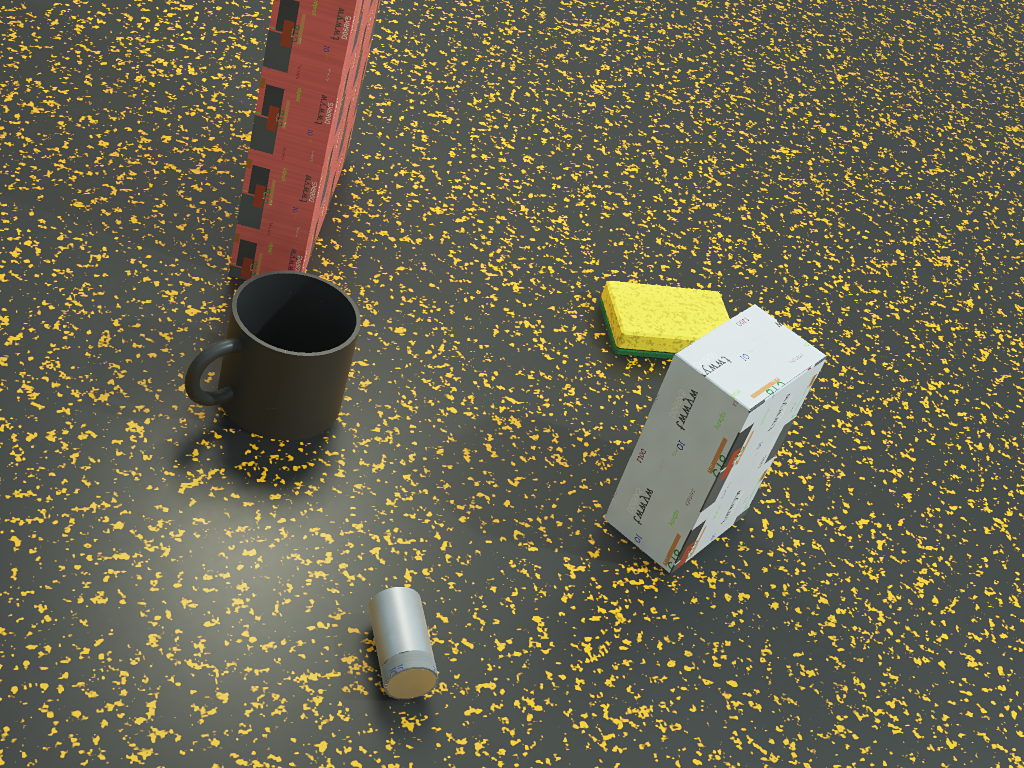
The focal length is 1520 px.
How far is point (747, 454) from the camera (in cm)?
101.0
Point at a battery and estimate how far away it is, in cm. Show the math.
Position in the image: (402, 643)
Opposite edges: (390, 588), (414, 697)
Size in pixels = √((414 - 390)² + (697 - 588)²) = 112 px
Actual size ≈ 6.8 cm
Distance from the camera = focal length × actual size / size in pixels = 1520 × 6.8 / 112 = 92.3 cm
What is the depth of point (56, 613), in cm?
90.3
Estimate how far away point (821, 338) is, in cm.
130.1
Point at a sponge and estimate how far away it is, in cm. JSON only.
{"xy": [658, 317], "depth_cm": 122.4}
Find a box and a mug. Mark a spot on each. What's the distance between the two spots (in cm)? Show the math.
Box: at (712, 435), depth ≈ 97.7 cm
Mug: at (274, 375), depth ≈ 101.3 cm
Offset across the image ≈ 28.9 cm
Depth offset = 101.3 - 97.7 = 3.6 cm
Straight-line distance = √(offset across the image² + depth offset²) = √(28.9² + 3.6²) = 29.1 cm
